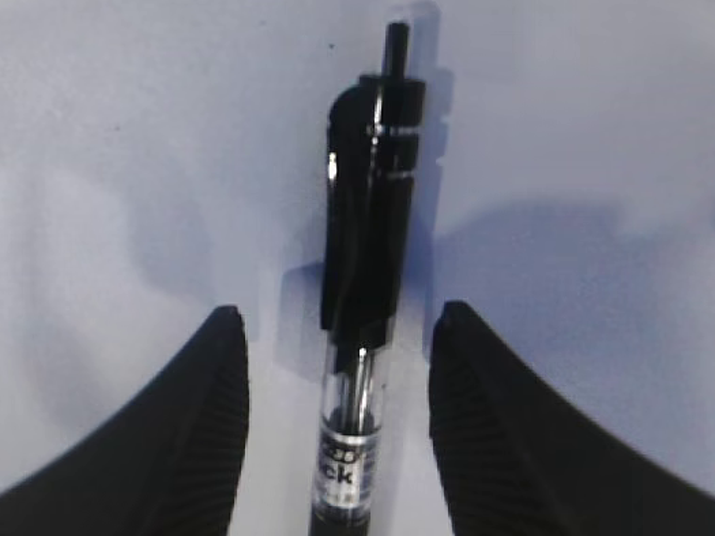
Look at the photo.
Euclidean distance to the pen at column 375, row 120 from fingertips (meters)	0.039
